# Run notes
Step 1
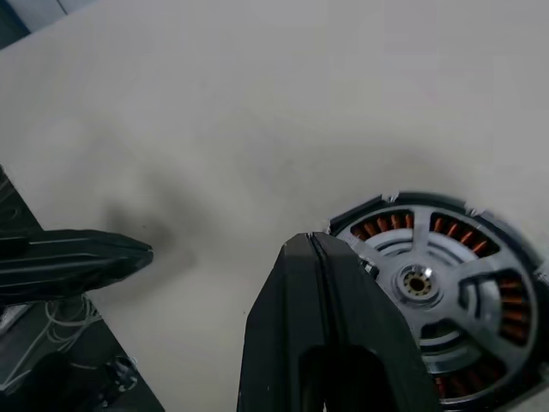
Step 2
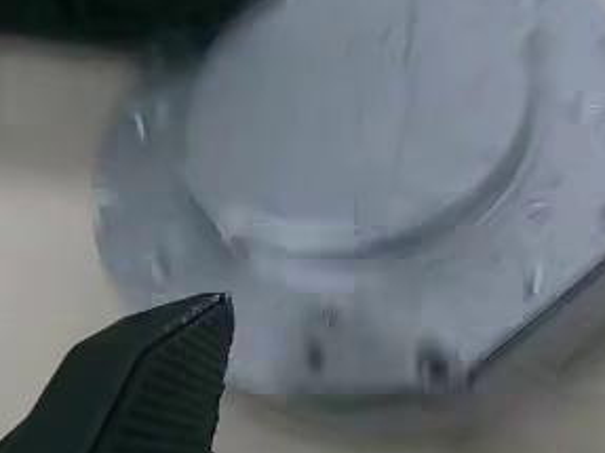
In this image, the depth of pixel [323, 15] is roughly 14.2cm.
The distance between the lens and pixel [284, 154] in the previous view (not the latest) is 21.7cm.
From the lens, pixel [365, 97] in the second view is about 13.2cm away.
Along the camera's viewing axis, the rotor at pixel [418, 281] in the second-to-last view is 11.5cm out.
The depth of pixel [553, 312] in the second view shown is 11.8cm.
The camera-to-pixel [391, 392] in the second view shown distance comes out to 11.3cm.
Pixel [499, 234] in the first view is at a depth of 11.9cm.
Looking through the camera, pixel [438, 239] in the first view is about 11.9cm away.
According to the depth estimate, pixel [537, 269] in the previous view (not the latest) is 10.6cm from the camera.
